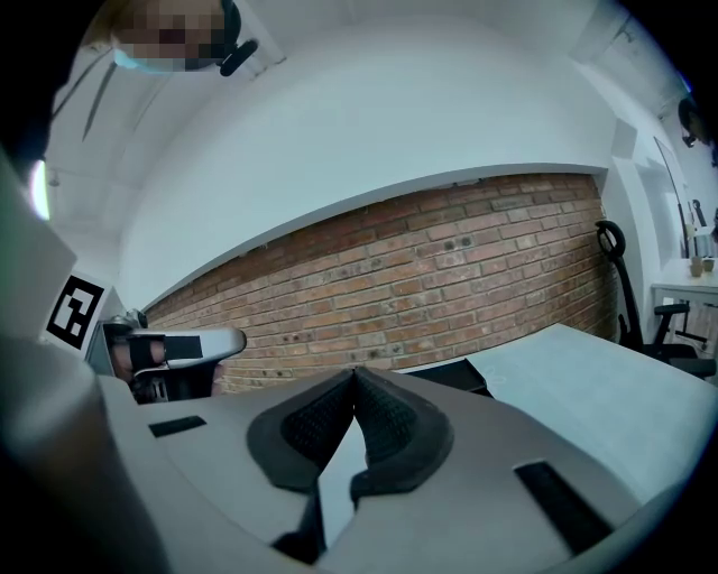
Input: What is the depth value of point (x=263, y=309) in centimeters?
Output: 76.1cm.
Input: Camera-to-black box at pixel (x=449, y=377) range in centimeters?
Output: Roughly 40.2cm from the viewpoint.
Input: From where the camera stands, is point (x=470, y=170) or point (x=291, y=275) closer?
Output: Point (x=470, y=170) is nearer the lens.
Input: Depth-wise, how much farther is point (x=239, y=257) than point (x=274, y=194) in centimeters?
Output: by 20.8cm
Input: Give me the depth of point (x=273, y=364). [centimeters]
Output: That's 76.4cm.
